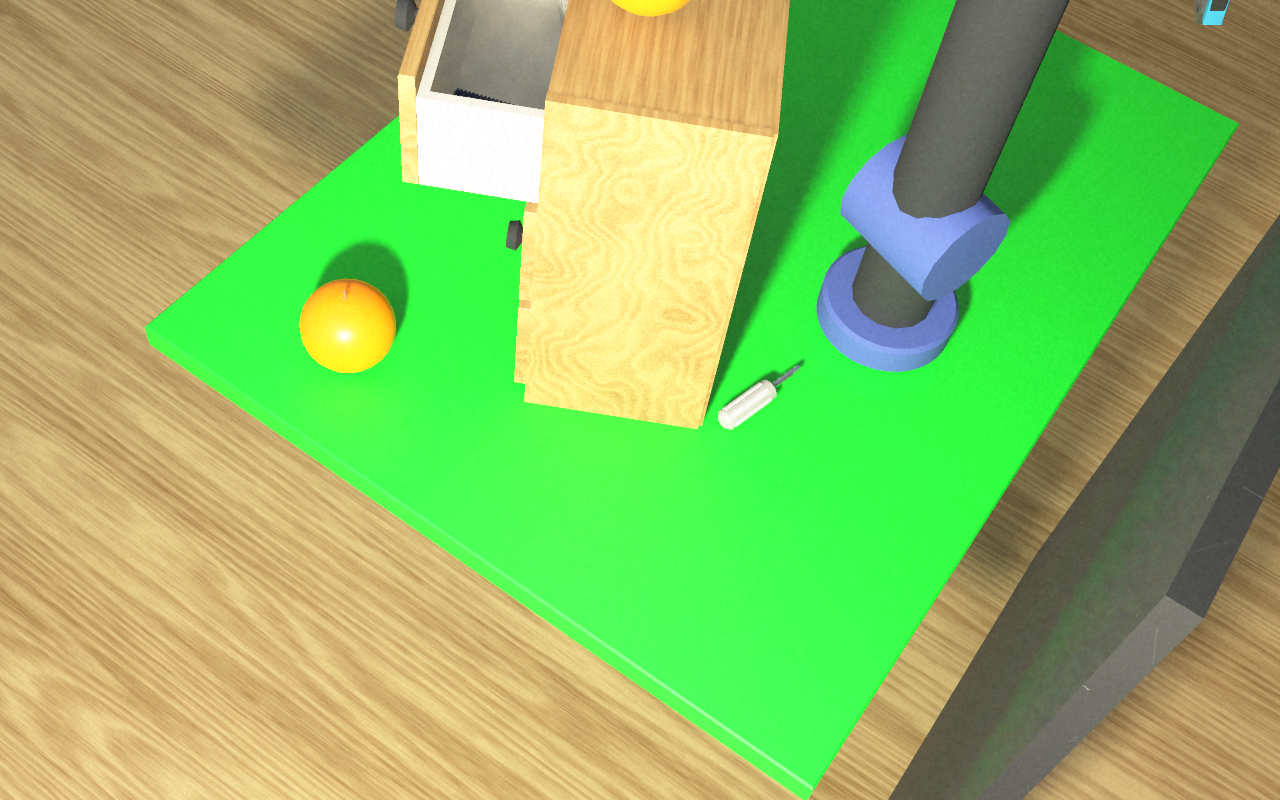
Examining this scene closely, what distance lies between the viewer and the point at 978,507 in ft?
4.10

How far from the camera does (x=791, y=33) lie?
157.2cm

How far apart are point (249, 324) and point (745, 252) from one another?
1.573ft

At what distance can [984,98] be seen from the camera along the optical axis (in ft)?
3.51

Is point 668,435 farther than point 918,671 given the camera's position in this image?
No

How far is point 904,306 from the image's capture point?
1280mm

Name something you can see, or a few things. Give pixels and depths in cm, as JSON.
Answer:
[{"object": "screwdriver", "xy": [752, 401], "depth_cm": 126.2}]

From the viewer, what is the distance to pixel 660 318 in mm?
1140

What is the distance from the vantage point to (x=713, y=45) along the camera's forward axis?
1009mm

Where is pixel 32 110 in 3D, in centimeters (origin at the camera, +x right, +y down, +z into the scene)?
(-112.0, -53.4, 261.8)

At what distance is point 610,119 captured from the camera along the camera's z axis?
0.97 metres

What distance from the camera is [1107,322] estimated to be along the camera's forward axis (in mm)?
1385

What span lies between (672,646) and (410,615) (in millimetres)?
1067

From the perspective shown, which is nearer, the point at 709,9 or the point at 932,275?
the point at 709,9

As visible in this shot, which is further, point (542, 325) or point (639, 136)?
point (542, 325)

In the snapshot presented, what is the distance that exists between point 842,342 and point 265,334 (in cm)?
52.5

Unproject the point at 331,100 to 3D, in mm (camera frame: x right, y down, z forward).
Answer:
(-590, -572, 2713)

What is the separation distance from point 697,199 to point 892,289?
0.31 metres
